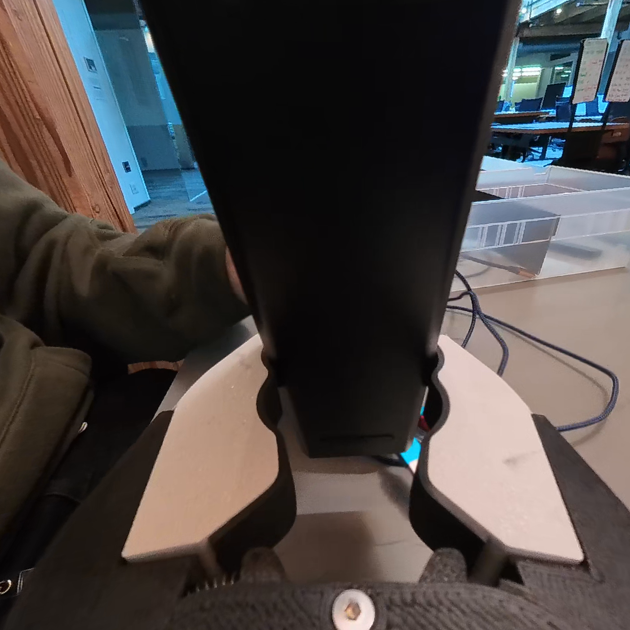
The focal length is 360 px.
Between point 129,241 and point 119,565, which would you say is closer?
point 119,565

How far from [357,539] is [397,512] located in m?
0.026

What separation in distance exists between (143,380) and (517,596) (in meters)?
0.385

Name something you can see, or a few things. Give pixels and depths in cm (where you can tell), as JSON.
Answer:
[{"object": "wooden wall panel", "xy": [15, 83], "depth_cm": 72.4}, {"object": "clear plastic bin", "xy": [575, 213]}]

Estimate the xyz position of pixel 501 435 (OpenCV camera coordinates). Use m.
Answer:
(0.044, 0.028, 0.077)

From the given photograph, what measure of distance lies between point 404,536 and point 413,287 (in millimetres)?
146

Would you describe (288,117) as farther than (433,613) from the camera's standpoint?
Yes

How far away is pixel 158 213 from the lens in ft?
16.112

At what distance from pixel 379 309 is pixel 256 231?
0.035 m

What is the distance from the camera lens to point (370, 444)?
0.135m

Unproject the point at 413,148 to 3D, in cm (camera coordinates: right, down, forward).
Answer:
(1.8, -2.9, 6.7)

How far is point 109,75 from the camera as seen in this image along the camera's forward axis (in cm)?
500.6

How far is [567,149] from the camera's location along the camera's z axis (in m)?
2.879

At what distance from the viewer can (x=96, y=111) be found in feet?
15.052

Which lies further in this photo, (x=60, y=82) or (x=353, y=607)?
(x=60, y=82)

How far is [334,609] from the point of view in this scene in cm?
4.6

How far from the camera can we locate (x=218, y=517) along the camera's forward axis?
0.064 m

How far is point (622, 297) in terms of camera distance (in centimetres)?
37.3
